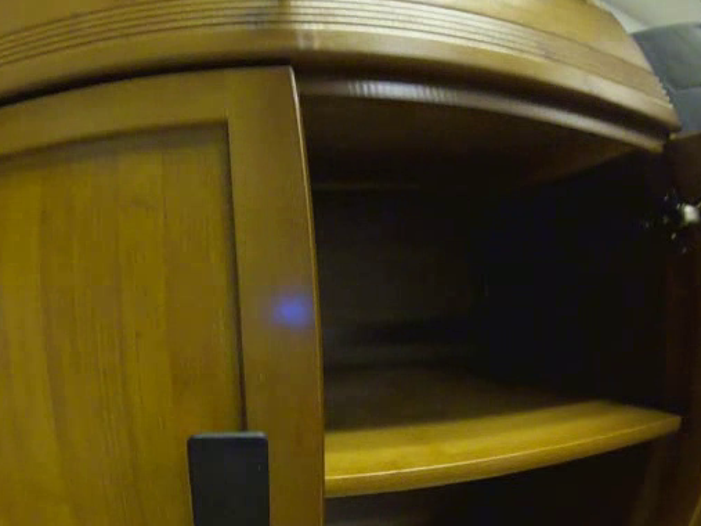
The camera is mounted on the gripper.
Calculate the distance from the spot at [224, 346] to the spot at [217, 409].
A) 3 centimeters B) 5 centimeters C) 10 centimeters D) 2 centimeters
A)
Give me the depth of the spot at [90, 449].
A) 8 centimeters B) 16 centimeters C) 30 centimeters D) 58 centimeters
B)
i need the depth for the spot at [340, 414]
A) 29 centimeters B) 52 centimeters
A)
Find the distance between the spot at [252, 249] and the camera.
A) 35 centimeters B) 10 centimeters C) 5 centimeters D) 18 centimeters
D)
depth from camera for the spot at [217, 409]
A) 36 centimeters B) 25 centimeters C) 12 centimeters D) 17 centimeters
D)
